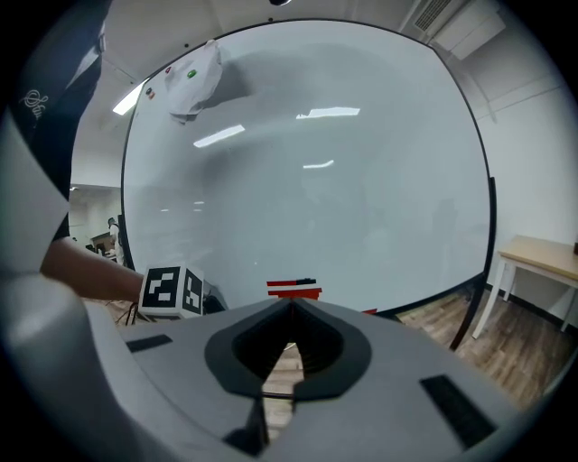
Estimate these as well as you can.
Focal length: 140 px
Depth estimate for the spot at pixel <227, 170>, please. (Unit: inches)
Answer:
roughly 9 inches
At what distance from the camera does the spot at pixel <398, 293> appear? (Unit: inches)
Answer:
roughly 9 inches
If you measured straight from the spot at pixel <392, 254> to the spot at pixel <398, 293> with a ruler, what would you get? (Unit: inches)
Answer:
roughly 4 inches
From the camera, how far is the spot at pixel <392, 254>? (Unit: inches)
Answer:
roughly 9 inches
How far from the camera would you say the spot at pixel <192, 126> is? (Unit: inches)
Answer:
roughly 9 inches
